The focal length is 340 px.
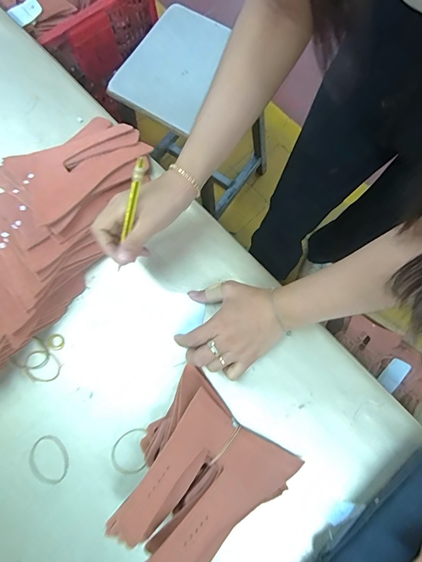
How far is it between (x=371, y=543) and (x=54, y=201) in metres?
0.518

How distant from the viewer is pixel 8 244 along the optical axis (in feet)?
1.393

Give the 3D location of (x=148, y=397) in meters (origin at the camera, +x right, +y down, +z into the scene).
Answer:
(-0.078, 0.146, 0.431)

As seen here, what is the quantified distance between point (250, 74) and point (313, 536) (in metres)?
0.514

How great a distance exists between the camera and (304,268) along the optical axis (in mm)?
1166

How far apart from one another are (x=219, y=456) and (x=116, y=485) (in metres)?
0.131

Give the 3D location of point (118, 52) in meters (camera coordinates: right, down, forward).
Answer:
(-0.246, -0.609, 0.914)

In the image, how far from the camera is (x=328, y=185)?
0.622m

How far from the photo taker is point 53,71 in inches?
20.97

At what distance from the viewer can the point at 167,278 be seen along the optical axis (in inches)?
18.12

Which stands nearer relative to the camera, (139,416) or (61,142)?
(139,416)

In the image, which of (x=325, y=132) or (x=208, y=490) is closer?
(x=208, y=490)

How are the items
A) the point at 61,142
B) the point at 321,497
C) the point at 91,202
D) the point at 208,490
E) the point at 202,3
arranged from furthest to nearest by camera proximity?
the point at 202,3 → the point at 61,142 → the point at 91,202 → the point at 321,497 → the point at 208,490

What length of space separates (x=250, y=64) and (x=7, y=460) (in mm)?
528

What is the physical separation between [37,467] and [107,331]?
178 millimetres

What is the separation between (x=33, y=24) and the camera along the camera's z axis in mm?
762

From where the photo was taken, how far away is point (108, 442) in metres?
0.416

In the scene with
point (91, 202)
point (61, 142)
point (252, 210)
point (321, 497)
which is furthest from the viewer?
point (252, 210)

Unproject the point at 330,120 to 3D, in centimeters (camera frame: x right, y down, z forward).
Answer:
(20.0, -26.9, 57.4)

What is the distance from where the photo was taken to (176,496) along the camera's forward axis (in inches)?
13.41

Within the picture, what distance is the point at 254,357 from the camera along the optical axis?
1.366 feet

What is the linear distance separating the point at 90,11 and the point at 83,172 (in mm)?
560
